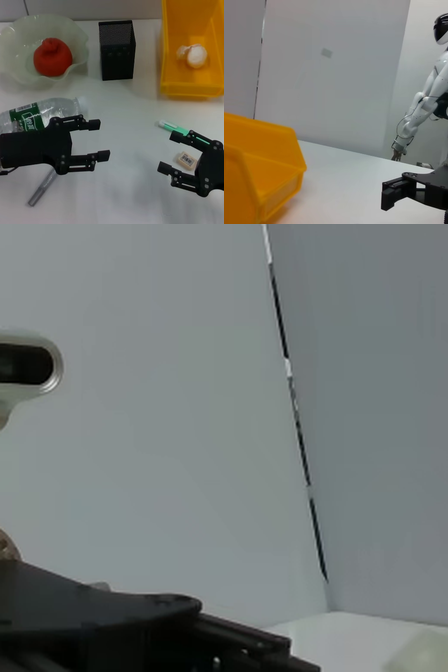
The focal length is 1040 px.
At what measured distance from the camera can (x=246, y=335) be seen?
981mm

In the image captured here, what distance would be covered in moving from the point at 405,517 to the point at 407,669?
0.338 meters

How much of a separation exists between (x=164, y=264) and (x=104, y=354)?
0.338ft

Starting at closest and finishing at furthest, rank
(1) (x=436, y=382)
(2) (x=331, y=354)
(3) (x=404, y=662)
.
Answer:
(3) (x=404, y=662) → (1) (x=436, y=382) → (2) (x=331, y=354)

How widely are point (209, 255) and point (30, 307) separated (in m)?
0.181

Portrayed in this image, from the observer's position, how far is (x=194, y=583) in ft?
3.112

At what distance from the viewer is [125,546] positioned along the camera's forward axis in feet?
3.023

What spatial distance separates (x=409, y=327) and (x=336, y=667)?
0.276 m

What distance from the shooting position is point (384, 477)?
35.80 inches

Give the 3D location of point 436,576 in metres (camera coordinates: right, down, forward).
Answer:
(0.175, 0.105, 0.874)

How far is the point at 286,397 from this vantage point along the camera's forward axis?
99.7 cm

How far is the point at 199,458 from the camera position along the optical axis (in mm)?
956

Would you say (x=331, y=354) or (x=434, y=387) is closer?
(x=434, y=387)

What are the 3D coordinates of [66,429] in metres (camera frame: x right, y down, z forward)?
(-0.137, -0.016, 0.903)

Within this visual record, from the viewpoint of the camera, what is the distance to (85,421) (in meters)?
0.910

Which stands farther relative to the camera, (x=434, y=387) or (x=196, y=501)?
(x=196, y=501)

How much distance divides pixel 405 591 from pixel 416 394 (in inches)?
6.96

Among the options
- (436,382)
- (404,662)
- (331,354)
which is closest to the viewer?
(404,662)

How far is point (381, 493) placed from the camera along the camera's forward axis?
0.915 metres

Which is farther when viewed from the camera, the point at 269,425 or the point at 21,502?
the point at 269,425

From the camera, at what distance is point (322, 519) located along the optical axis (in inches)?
39.34

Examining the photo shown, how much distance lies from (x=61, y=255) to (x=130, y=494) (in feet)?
0.717

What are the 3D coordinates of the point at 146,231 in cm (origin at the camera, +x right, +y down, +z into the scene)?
(-7.0, -19.6, 94.1)
